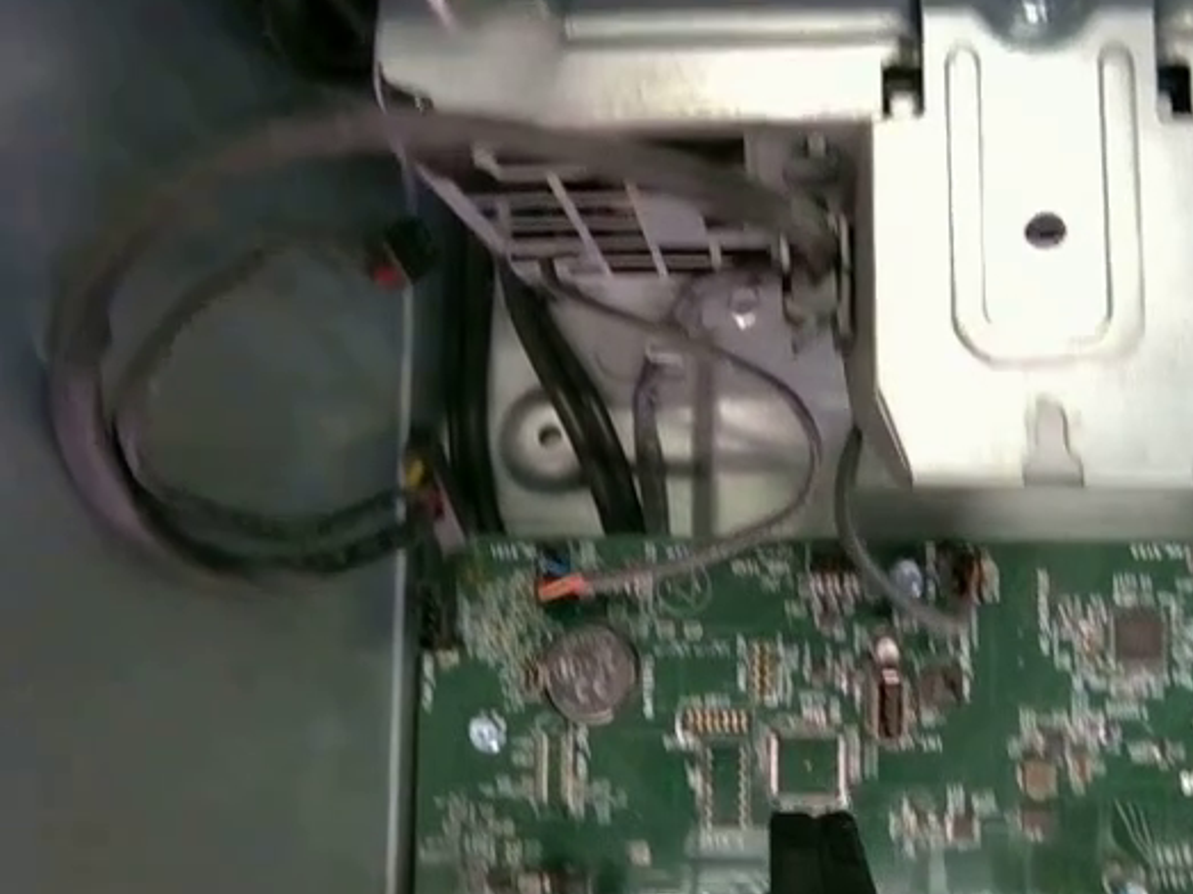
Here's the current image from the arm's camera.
Input: Work out which of the metal bracket at 1039,286 and the coin battery at 589,676 is closer to the camera.
[A] the metal bracket
[B] the coin battery
Output: [A] the metal bracket
Input: How wide is the coin battery at 589,676 from the gripper's point of view? In mm, please.
Output: 20 millimetres.
Input: what depth is the green motherboard at 753,744 at
[A] 202 millimetres
[B] 86 millimetres
[C] 132 millimetres
Output: [A] 202 millimetres
Input: Give an estimate of the distance between the metal bracket at 1039,286 and the green motherboard at 753,744.
[A] 87 millimetres
[B] 123 millimetres
Output: [B] 123 millimetres
